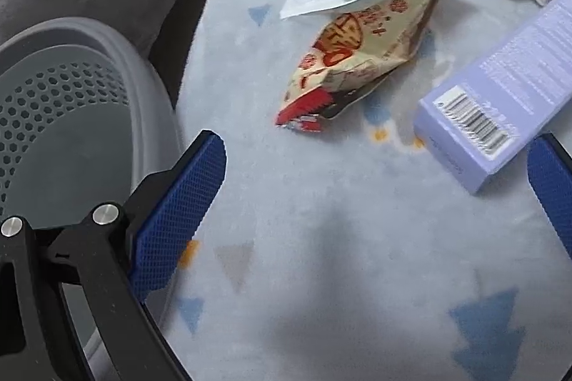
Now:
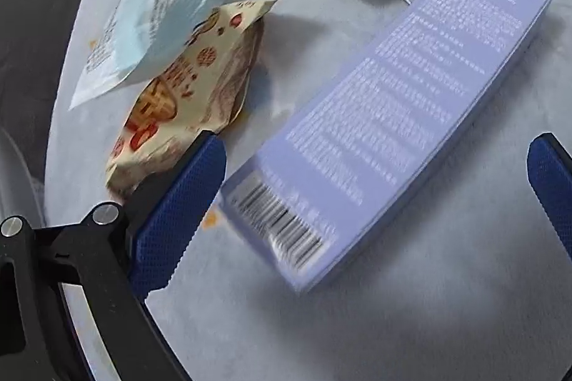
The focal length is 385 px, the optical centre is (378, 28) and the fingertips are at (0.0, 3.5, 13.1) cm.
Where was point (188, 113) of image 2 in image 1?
[375, 47]
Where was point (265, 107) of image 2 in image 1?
[429, 56]
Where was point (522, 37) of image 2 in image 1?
out of view
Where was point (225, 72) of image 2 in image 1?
[414, 20]
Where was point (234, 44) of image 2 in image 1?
[426, 0]
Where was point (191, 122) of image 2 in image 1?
[378, 54]
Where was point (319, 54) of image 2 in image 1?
[469, 26]
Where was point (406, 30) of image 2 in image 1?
[553, 14]
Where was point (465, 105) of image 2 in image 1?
out of view
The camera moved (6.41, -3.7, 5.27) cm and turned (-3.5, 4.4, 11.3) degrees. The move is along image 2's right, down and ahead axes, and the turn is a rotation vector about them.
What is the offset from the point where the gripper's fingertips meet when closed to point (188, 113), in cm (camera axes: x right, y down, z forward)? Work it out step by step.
Same point in image 1: (375, 47)
Lens distortion: too large to triangulate
Depth by eye ≈ 14.5 cm
Right of the camera ≈ -8.0 cm
Down from the camera ≈ 3.6 cm
From the fingertips = (right, down, depth) − fingertips = (-8.0, 3.6, 14.5) − (0.0, 3.5, 13.1) = (-8.0, 0.1, 1.4) cm
Is that point where the fingertips would close? no
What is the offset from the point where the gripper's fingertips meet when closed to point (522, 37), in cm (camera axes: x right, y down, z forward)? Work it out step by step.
Same point in image 1: out of view, so can't triangulate
Depth by eye ≈ 13.9 cm
Right of the camera ≈ 5.5 cm
Down from the camera ≈ 0.4 cm
From the fingertips = (right, down, depth) − fingertips = (5.5, 0.4, 13.9) − (0.0, 3.5, 13.1) = (5.5, -3.1, 0.8) cm
Is that point where the fingertips would close? no
